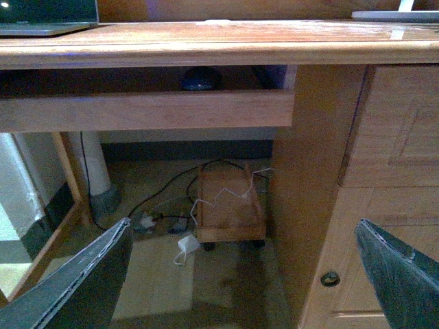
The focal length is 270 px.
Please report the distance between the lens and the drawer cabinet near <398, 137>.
40.8 centimetres
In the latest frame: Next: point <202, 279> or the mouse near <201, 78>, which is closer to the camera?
The mouse near <201, 78>
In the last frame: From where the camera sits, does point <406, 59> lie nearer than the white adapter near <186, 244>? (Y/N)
Y
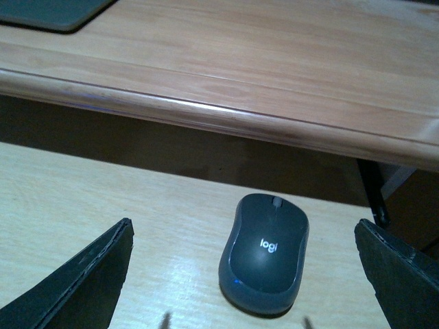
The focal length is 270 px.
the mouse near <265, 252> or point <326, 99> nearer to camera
The mouse near <265, 252>
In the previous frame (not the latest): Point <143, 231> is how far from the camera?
122.1 centimetres
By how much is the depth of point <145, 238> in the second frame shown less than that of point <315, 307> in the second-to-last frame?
43.0 centimetres
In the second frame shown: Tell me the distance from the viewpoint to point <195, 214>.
23.1 centimetres
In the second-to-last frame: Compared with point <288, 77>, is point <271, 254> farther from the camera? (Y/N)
Y
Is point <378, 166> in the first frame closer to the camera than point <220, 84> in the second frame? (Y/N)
N
